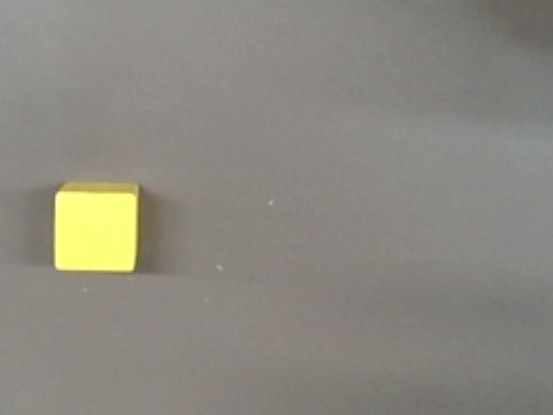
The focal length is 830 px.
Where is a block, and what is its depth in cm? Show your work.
Pixel: (98, 228)
Opposite edges: (97, 181), (97, 273)
Span in pixels = 273 - 181 = 92 px
True span ≈ 5.6 cm
Depth = focal length · true span / span in pixels = 830 · 5.6 / 92 = 50.5 cm
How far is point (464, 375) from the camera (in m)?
0.566
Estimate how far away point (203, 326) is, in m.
0.566
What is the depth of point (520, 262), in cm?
55.0
